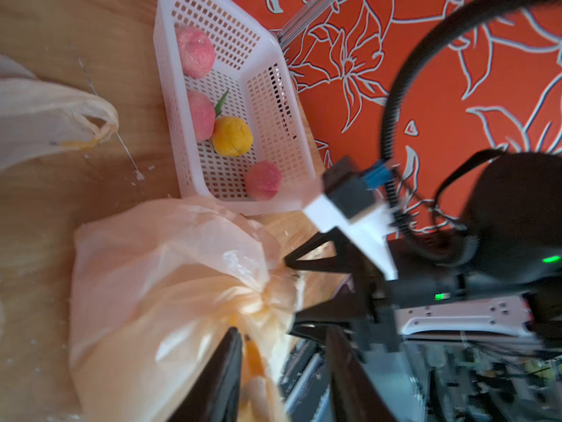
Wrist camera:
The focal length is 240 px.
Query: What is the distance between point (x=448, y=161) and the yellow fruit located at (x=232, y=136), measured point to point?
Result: 59.1 cm.
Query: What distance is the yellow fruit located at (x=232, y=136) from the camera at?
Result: 38.0 cm.
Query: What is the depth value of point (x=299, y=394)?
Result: 42.7 cm.
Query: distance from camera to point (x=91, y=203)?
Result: 26.9 cm.
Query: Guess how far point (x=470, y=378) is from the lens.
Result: 110.9 cm.
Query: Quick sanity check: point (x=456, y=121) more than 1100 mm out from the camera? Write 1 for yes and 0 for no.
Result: 0
